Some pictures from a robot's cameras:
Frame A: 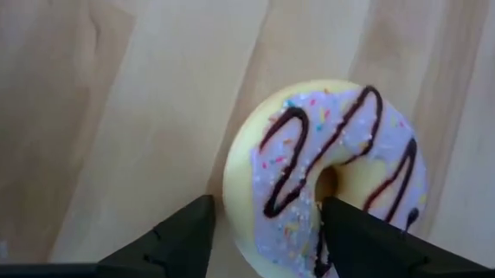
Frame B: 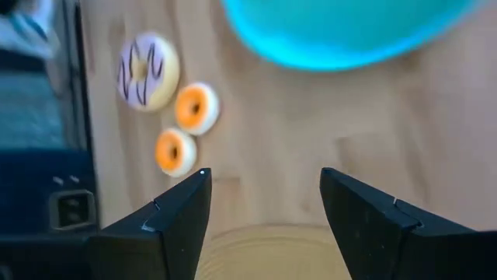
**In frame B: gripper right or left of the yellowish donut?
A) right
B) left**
A) right

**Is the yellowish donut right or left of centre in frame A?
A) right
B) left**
A) right

